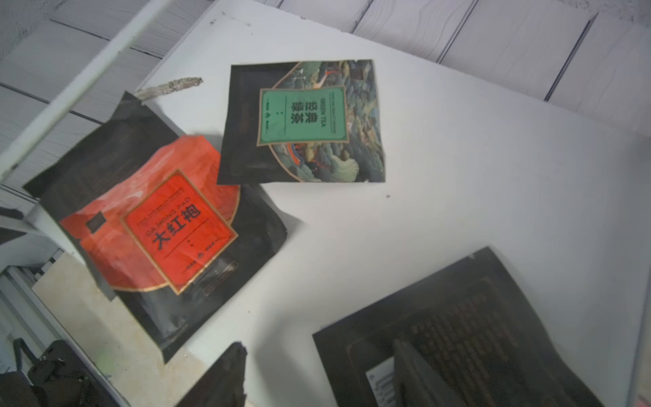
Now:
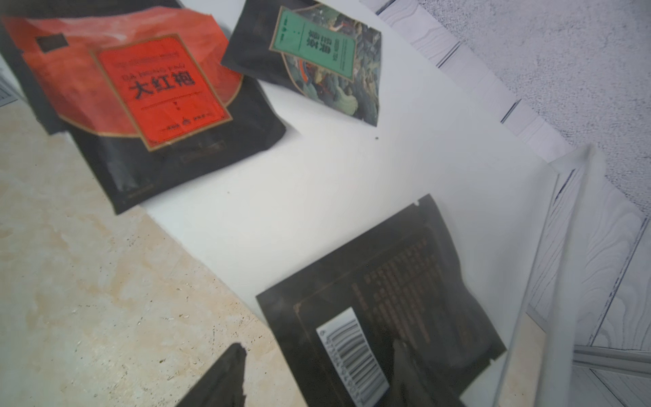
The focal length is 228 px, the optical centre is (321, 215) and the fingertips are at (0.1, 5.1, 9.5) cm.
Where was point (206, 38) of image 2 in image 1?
[201, 160]
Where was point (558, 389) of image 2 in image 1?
out of view
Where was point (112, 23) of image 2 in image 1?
[130, 184]
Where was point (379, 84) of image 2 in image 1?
[380, 127]
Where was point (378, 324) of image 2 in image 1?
out of view
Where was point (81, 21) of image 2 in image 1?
[110, 193]
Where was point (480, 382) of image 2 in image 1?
out of view
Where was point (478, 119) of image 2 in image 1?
[518, 116]
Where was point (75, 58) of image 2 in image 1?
[112, 230]
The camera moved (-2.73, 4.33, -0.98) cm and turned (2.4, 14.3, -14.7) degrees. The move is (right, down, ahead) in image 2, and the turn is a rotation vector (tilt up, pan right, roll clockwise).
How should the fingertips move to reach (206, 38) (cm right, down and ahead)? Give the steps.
Same point in image 1: (201, 160)
Lens distortion: small, but non-square pixels can throw off triangulation
Depth ≈ 12.0 cm
Right of the camera ≈ -6.0 cm
Down from the camera ≈ -8.7 cm
From the fingertips = (right, down, depth) − fingertips = (-6.0, -8.7, 12.0) − (0.1, 5.1, 9.5) = (-6.1, -13.8, 2.5) cm
Would closing now pinch that exact spot? no
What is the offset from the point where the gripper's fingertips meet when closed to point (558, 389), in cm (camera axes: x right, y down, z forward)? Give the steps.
Same point in image 1: out of view, so can't triangulate
Depth ≈ 8.2 cm
Right of the camera ≈ 8.5 cm
Down from the camera ≈ 5.8 cm
From the fingertips = (right, down, depth) − fingertips = (8.5, 5.8, 8.2) − (0.1, 5.1, 9.5) = (8.4, 0.7, -1.3) cm
Would closing now pinch that exact spot? no
